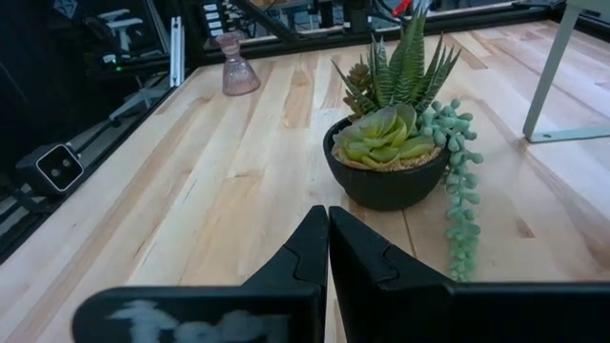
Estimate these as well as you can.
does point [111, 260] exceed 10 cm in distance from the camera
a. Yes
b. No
a
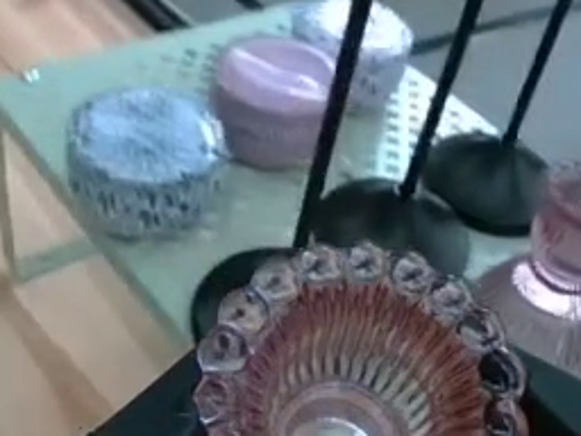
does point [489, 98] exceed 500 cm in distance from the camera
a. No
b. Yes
a
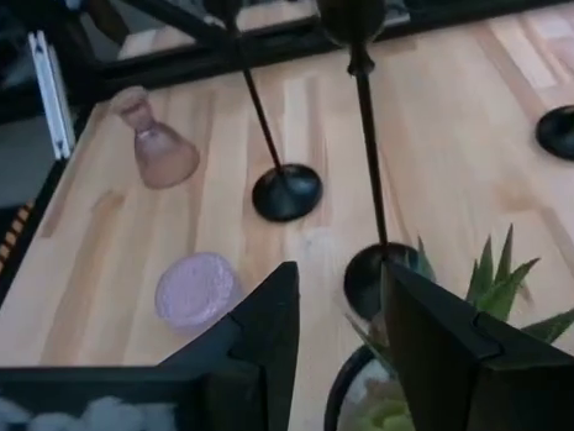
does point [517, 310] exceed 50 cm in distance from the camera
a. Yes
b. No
b
